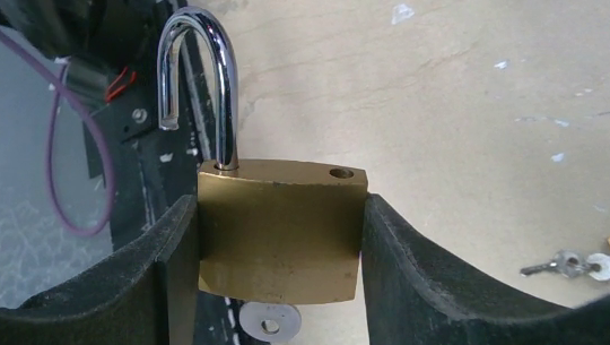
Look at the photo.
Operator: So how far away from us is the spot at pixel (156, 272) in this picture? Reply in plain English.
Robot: The distance from the camera to the spot at pixel (156, 272) is 8.8 cm.
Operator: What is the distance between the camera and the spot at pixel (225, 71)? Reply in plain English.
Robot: Seen from the camera, the spot at pixel (225, 71) lies at a depth of 13.8 cm.
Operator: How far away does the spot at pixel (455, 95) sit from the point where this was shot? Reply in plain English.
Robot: The camera's distance to the spot at pixel (455, 95) comes out to 34.1 cm.
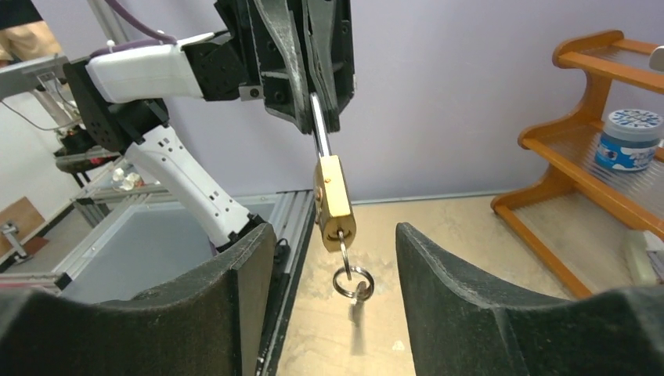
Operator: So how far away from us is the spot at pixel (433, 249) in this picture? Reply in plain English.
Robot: The distance from the camera to the spot at pixel (433, 249) is 10.8 cm.
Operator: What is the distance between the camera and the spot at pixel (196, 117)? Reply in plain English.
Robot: Seen from the camera, the spot at pixel (196, 117) lies at a depth of 77.4 cm.
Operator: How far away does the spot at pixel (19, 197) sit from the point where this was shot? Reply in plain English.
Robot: The camera's distance to the spot at pixel (19, 197) comes out to 231.5 cm.
